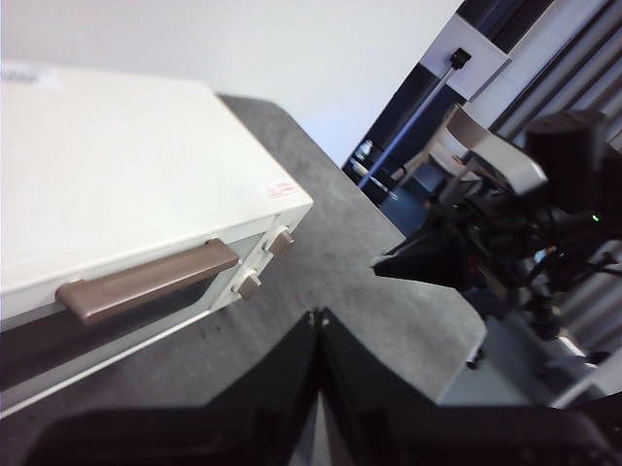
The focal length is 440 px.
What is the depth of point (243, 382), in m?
0.087
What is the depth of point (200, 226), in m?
0.342
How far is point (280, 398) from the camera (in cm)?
8.1
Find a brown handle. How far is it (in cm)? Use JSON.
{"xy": [100, 298], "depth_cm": 26.3}
